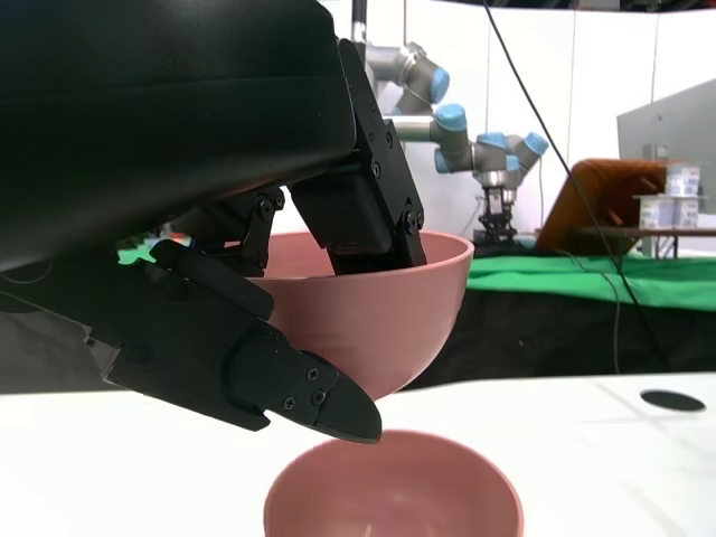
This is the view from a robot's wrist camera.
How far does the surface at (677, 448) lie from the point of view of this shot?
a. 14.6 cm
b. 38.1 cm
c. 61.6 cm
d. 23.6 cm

b. 38.1 cm

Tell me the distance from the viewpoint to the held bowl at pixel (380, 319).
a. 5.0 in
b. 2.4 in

a. 5.0 in

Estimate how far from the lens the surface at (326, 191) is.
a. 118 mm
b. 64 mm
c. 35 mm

a. 118 mm

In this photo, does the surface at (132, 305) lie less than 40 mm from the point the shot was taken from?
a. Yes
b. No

b. No

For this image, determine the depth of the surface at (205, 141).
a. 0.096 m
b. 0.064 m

b. 0.064 m

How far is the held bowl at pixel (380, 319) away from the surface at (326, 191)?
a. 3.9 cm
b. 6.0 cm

a. 3.9 cm

